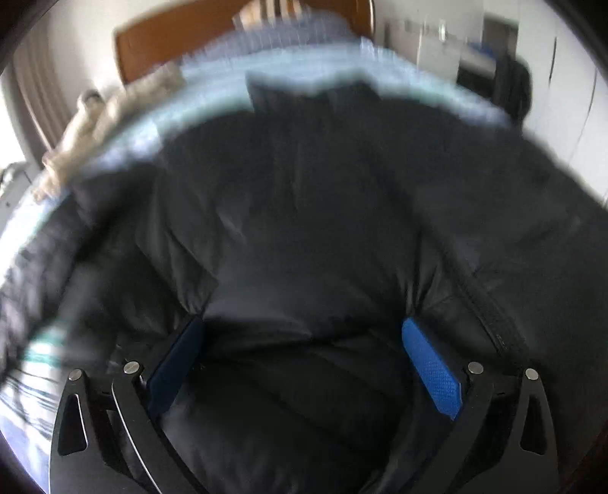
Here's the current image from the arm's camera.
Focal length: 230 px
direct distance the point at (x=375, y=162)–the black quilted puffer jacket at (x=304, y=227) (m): 0.085
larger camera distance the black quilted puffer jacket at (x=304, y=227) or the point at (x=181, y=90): point at (x=181, y=90)
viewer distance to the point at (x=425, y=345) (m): 0.079
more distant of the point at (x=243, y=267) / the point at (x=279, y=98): point at (x=279, y=98)
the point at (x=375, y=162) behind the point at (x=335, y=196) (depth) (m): 0.023
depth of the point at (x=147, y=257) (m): 0.126
